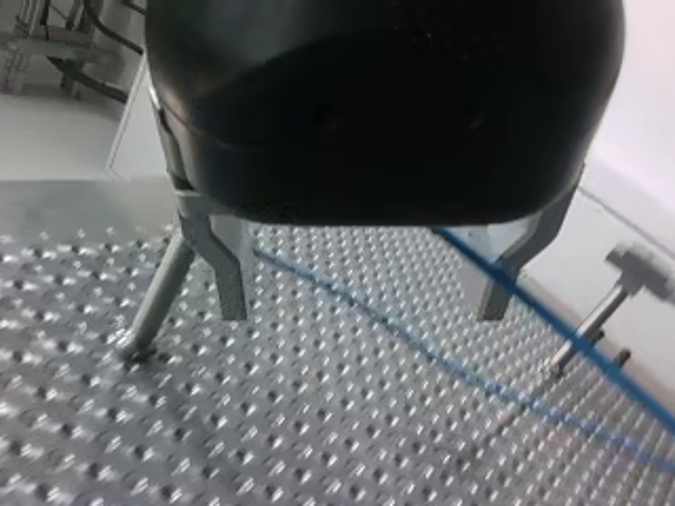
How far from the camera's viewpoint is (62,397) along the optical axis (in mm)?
248

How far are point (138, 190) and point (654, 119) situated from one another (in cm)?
102.7

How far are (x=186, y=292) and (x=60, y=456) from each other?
0.130 m

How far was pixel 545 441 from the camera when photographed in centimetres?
40.8

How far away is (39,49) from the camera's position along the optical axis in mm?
1852

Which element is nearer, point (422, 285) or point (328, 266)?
point (328, 266)

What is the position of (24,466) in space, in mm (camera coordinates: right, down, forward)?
(-108, 74, 217)

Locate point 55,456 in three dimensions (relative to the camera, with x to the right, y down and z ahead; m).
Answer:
(-0.102, 0.073, 0.227)

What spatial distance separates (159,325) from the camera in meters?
0.281

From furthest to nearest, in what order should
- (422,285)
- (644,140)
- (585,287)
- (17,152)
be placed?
(17,152), (644,140), (585,287), (422,285)

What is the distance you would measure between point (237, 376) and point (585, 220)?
89.6cm

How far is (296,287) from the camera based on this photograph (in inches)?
16.05

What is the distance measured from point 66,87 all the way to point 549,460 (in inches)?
81.19

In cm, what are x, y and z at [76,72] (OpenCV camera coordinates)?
(-81.2, -56.2, 199.6)

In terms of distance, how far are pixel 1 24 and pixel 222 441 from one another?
8.092 feet

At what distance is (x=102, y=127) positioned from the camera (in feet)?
6.528

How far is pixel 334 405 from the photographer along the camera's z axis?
33.0 cm

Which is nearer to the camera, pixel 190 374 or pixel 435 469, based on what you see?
pixel 190 374

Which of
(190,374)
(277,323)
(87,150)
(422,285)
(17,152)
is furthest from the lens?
(87,150)

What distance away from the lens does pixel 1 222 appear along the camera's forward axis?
31.4 centimetres

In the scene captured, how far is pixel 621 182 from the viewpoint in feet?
3.850

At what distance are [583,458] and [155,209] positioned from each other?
0.315 m
